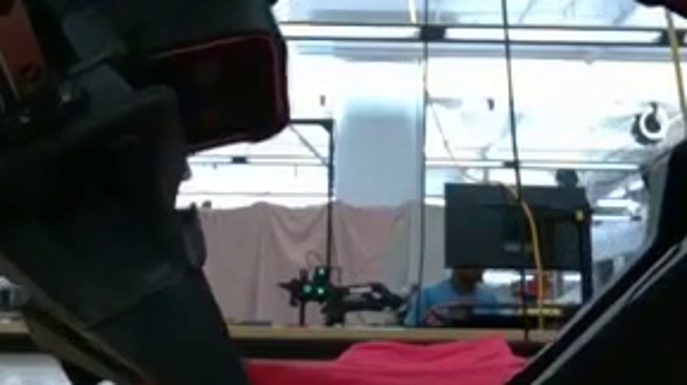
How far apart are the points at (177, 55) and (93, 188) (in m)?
0.054
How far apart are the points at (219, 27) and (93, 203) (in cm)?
6.6
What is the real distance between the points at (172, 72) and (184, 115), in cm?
1.8
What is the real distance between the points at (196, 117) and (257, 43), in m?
0.033
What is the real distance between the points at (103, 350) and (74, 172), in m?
0.047
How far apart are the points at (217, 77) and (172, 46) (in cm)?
2.0
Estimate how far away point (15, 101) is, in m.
0.183
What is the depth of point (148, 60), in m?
0.226
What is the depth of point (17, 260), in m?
0.177
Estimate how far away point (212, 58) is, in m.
0.232
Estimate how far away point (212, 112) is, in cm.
24.9
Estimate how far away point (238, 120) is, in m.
0.255
